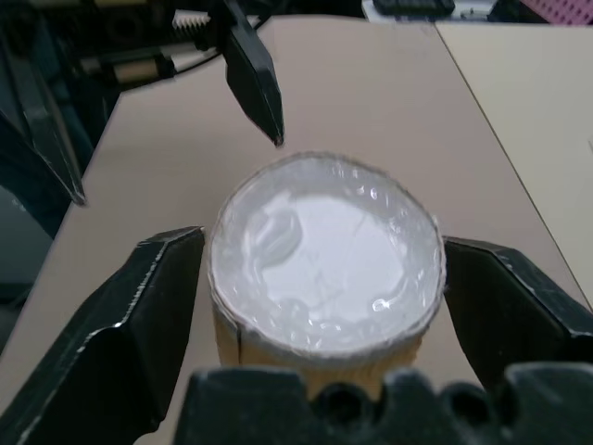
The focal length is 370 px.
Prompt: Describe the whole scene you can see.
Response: A round object with a shiny whitish top and light tan sides sits between two black gripper fingers, above a beige surface. Another dark robotic gripper with pointed fingers reaches in from the upper left. A paler surface is on the right, and a few blurry items, including something pink, are along the top edge.

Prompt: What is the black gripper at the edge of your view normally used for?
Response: Grasping and holding objects.

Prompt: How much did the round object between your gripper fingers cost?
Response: I can't tell its price from a photo.

Prompt: How far away from the viewer does the spot at pixel 542,220 sit? Measure in centimeters. Roughly is fine.
Response: Roughly 31 centimetres

Prompt: In terms of depth, which comes first from the camera: the spot at pixel 128,294 or the point @ 324,264?
Response: The spot at pixel 128,294

Prompt: Distance of the spot at pixel 233,237 from the lens? Measure in centimeters. Roughly is fine.
Response: Roughly 9 centimetres

Prompt: How far is the point @ 324,264 located from the spot at pixel 113,73? Measure in centimeters. Roughly is fine.
Response: Roughly 14 centimetres

